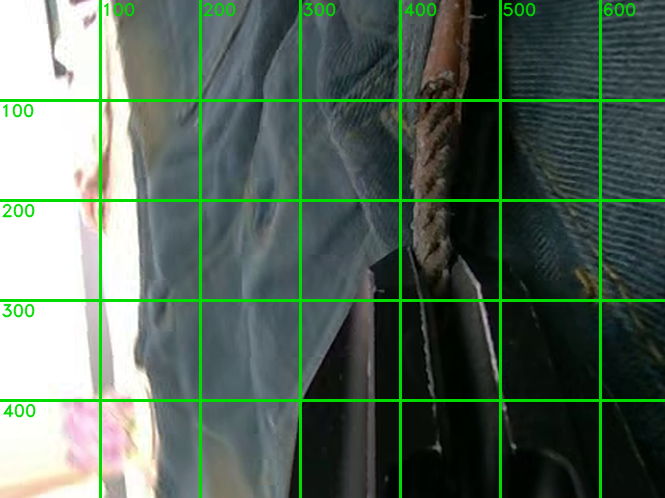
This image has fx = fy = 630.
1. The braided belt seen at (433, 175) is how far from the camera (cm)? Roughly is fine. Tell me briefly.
Close to 9 centimetres.
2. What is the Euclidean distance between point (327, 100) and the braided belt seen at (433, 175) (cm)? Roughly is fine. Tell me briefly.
Just about 5 centimetres.
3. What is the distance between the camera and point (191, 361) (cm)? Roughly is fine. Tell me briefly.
Approximately 28 centimetres.
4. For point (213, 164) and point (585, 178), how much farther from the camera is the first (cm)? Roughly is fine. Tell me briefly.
About 17 centimetres.
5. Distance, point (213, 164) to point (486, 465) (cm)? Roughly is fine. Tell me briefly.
It's about 21 centimetres.
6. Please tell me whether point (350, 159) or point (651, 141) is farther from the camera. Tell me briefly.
I'd go with point (350, 159).
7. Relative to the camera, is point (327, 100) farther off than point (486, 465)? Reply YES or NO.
YES
